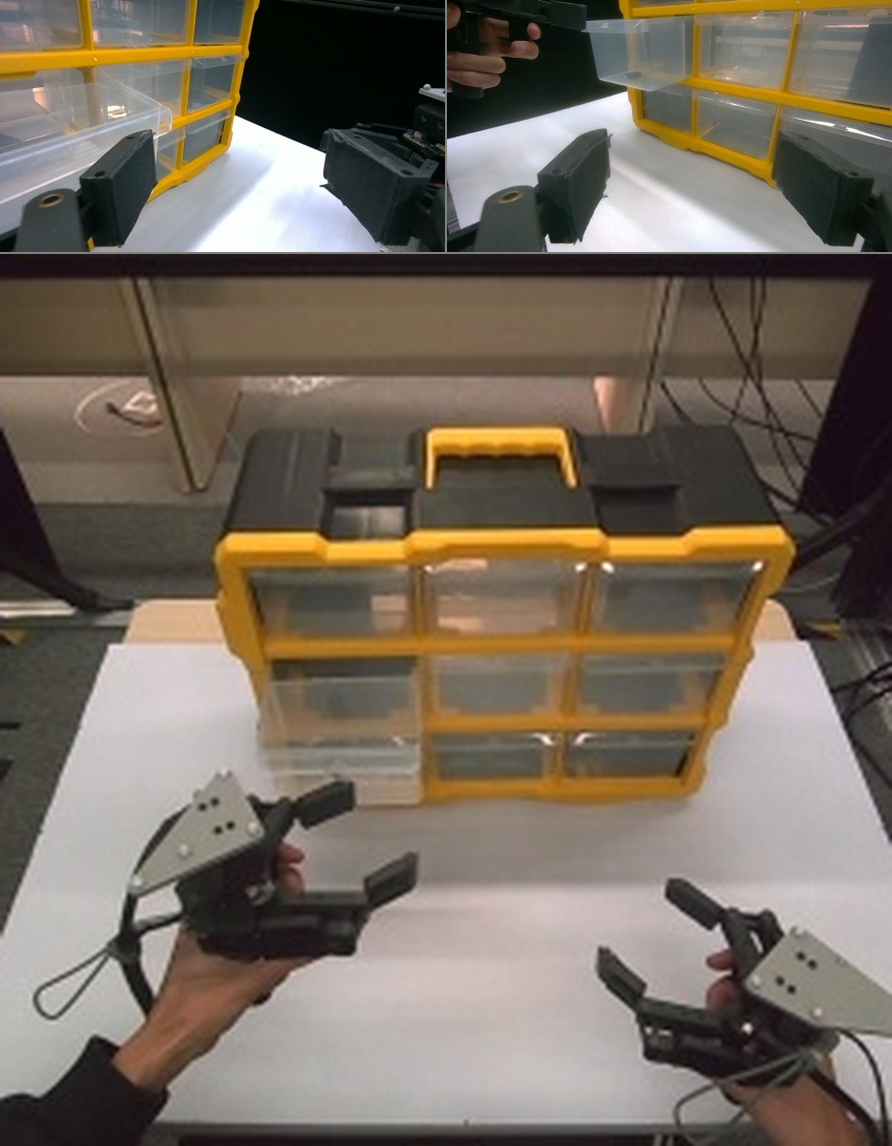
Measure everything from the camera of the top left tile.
I'd like the distance from the camera to pixel (x=283, y=159).
(A) 48.9 cm
(B) 11.9 cm
(C) 24.1 cm
=> A
Could you estimate how far the drawer at (x=78, y=121) is from the camera?
(A) 17.8 cm
(B) 2.0 cm
(C) 8.6 cm
(D) 4.2 cm
=> A
Would you say pixel (x=132, y=12) lies more than 34 cm from where the camera is?
(A) Yes
(B) No
=> B
Pixel (x=70, y=73) vs pixel (x=167, y=16): is the first one farther from the camera?
(A) No
(B) Yes
=> A
